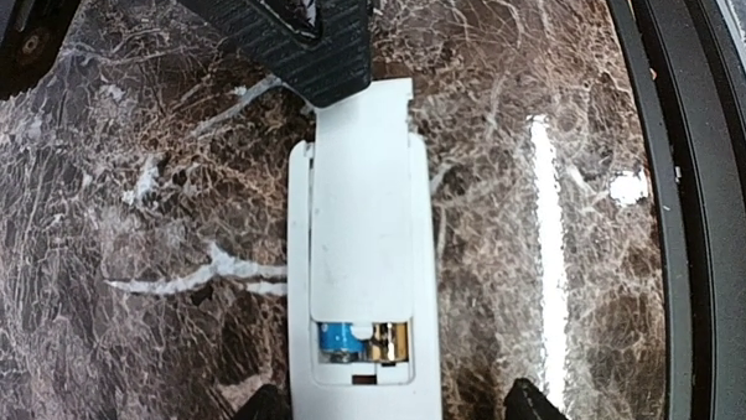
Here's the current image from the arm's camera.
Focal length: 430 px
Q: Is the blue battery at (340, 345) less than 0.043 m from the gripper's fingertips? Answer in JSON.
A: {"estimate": true}
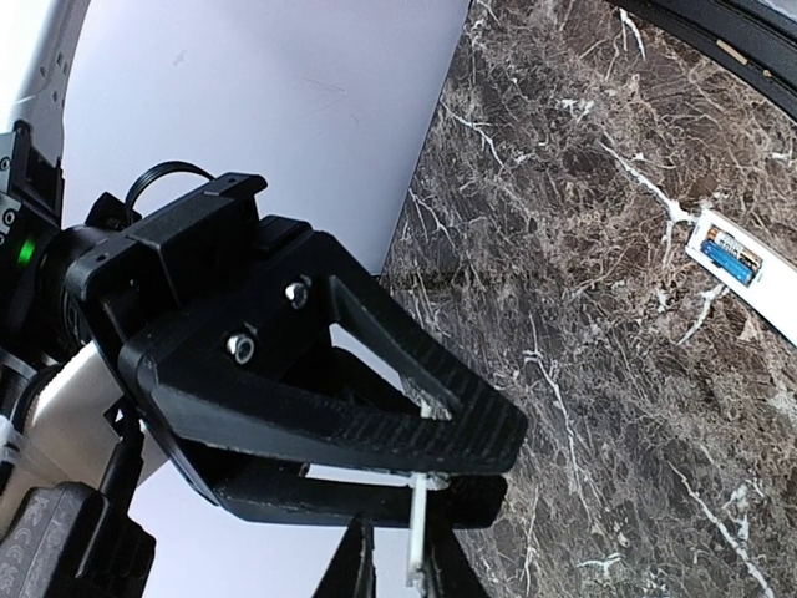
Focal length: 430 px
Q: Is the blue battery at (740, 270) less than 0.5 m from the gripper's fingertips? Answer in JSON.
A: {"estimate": true}
